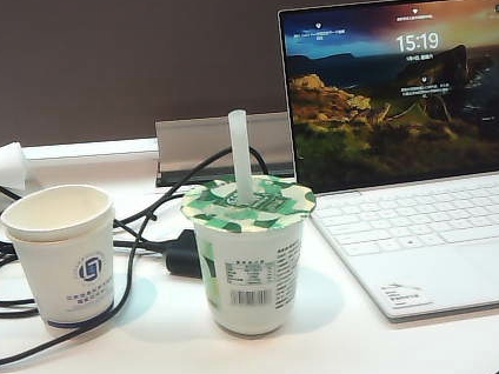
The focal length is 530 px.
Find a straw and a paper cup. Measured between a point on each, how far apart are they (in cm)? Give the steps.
Straw: pixel (241, 159), depth ≈ 34.2 cm
Paper cup: pixel (64, 253), depth ≈ 35.2 cm
Offset across the image ≈ 13.2 cm
Depth offset = 35.2 - 34.2 = 1.0 cm
Distance = √(offset across the image² + depth offset²) = √(13.2² + 1.0²) = 13.2 cm
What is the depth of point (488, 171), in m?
0.586
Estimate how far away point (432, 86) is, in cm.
57.6
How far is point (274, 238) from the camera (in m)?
0.327
